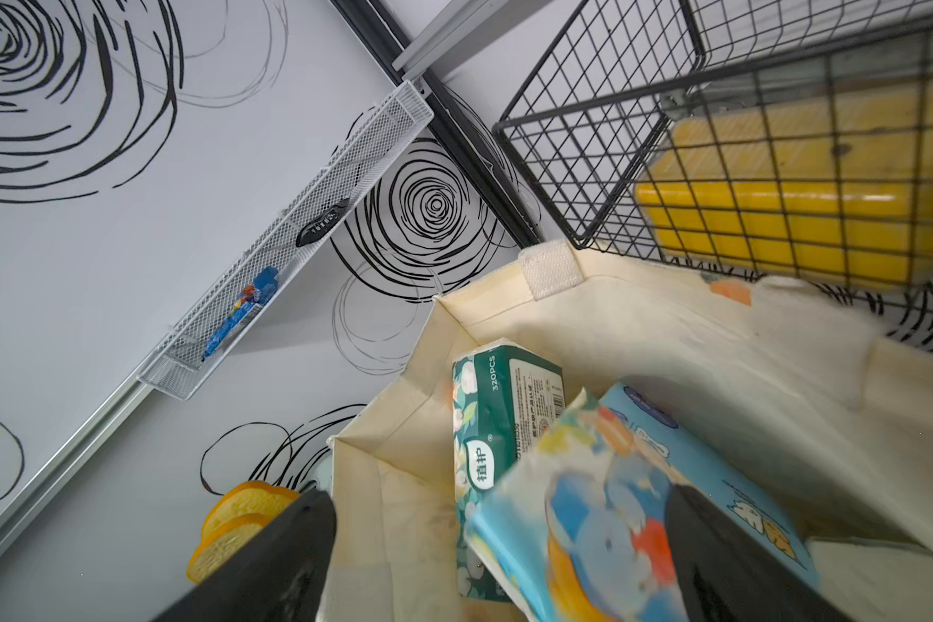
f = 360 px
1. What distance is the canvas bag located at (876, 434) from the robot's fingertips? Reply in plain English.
I'd put it at 13.4cm.
